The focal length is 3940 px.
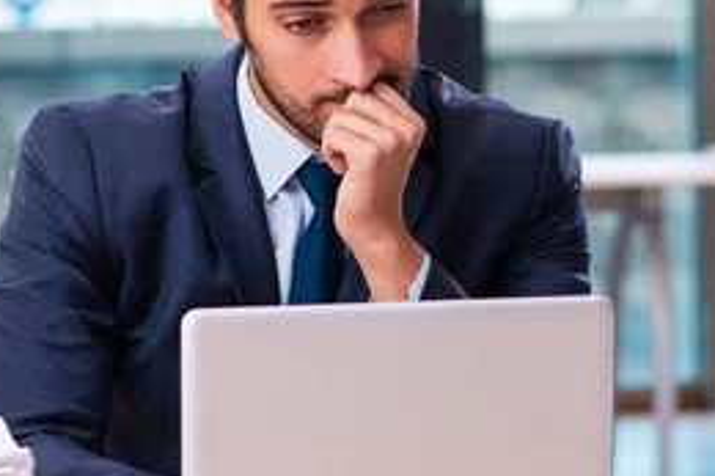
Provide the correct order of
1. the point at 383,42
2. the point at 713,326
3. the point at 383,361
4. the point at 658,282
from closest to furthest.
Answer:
the point at 383,361
the point at 383,42
the point at 658,282
the point at 713,326

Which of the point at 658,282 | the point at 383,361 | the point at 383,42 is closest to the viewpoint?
the point at 383,361

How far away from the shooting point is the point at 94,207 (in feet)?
12.4

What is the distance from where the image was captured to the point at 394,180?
3642 millimetres

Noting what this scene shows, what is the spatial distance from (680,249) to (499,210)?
7321 millimetres

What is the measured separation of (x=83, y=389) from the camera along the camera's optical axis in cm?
366

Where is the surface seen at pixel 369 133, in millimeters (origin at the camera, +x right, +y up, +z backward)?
(11, 96, -3603)

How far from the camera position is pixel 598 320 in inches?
114

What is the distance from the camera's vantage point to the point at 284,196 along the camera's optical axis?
12.7ft

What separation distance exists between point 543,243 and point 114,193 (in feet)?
1.60

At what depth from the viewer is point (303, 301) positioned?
12.6 feet

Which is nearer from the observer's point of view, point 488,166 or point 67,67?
point 488,166

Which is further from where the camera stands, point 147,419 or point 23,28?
point 23,28

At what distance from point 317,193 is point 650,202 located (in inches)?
210

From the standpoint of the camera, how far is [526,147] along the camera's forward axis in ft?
13.3

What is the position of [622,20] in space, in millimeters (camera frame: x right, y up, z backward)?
(752, 616, -11151)

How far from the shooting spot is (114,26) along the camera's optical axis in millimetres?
10737

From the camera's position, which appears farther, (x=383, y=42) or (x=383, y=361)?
(x=383, y=42)

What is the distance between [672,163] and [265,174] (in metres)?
5.68

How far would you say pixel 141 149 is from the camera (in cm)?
383

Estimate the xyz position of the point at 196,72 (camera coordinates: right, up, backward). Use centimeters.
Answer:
(-16, 17, -401)

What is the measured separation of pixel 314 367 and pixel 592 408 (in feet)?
0.76

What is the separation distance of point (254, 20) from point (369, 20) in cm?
14
